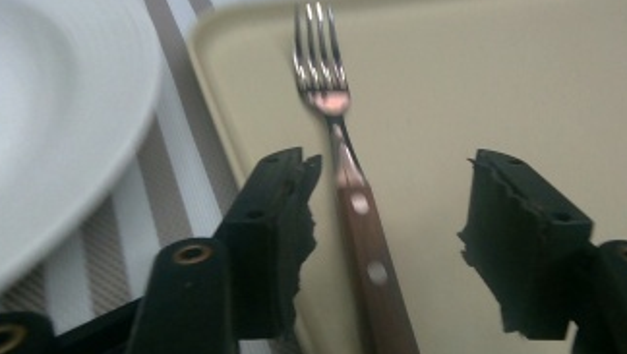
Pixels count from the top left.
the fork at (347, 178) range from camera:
165 millimeters
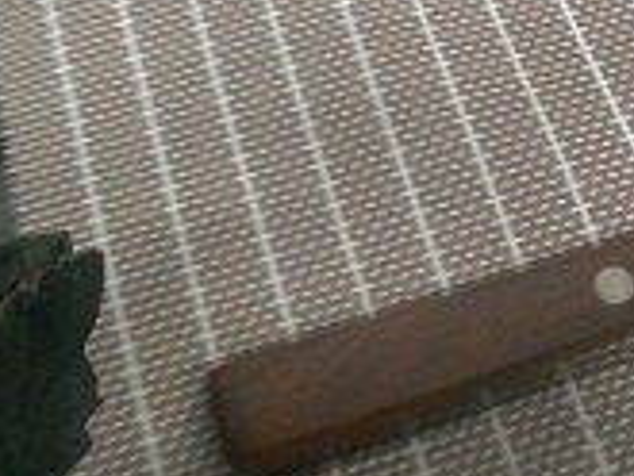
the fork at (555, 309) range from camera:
121 millimeters
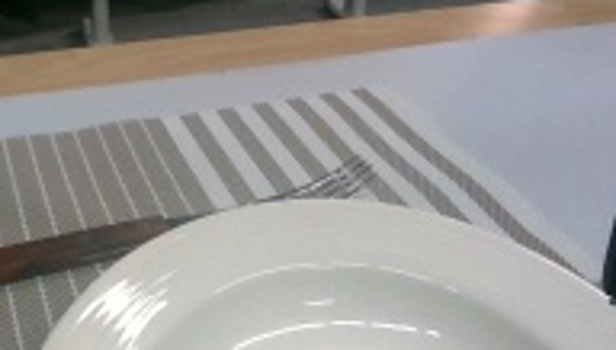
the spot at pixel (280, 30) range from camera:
557 millimeters
